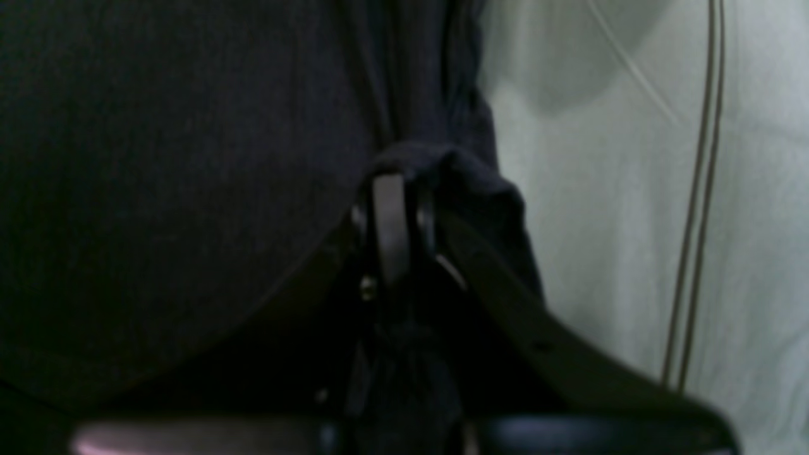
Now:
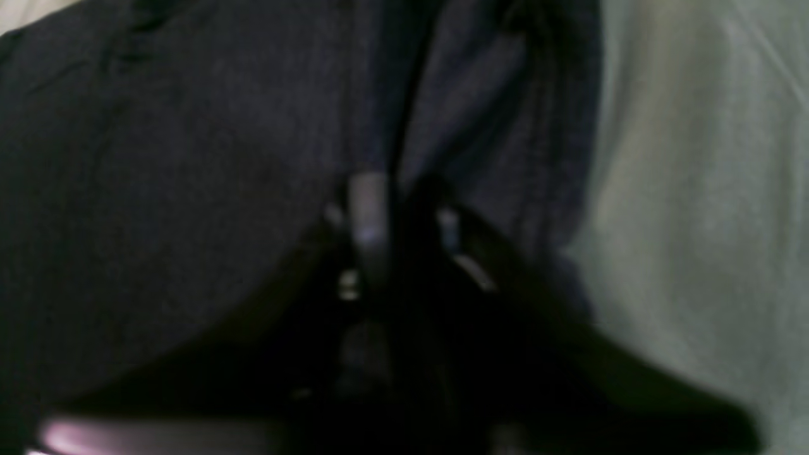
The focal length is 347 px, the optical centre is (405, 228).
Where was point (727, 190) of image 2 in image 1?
[524, 18]
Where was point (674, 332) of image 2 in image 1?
[504, 84]
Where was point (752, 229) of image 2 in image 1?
[534, 35]
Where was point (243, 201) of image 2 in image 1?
[254, 36]
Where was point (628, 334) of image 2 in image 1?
[485, 88]
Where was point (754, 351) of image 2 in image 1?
[535, 87]
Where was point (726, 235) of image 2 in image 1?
[524, 39]
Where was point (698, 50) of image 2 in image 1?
out of view
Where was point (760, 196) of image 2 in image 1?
[537, 20]
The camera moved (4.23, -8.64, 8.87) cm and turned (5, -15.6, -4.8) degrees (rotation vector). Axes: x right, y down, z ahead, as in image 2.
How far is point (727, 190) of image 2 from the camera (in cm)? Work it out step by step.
Same point in image 1: (524, 18)
Lens distortion: small
Without the rotation = (524, 18) rotated by (-5, 15.6, 4.8) degrees = (653, 46)
Parallax in y = 46 - 190 = -144 px
Pixels from centre = 46 - 228 = -182 px
Depth = (focal length * move down - pixels from centre * move ahead) / parallax = (347 * (-8.64) - (-182) * 8.87) / (-144) = (-2998.08 - (-1614.34)) / (-144) = -1383.74 / (-144) = 9.6 cm
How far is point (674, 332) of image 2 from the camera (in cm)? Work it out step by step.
Same point in image 1: (504, 84)
Lens distortion: small
Without the rotation = (504, 84) rotated by (-5, 15.6, 4.8) degrees = (625, 116)
Parallax in y = 116 - 332 = -216 px
Pixels from centre = 116 - 228 = -112 px
Depth = (focal length * move down - pixels from centre * move ahead) / parallax = (347 * (-8.64) - (-112) * 8.87) / (-216) = (-2998.08 - (-993.44)) / (-216) = -2004.64 / (-216) = 9.3 cm
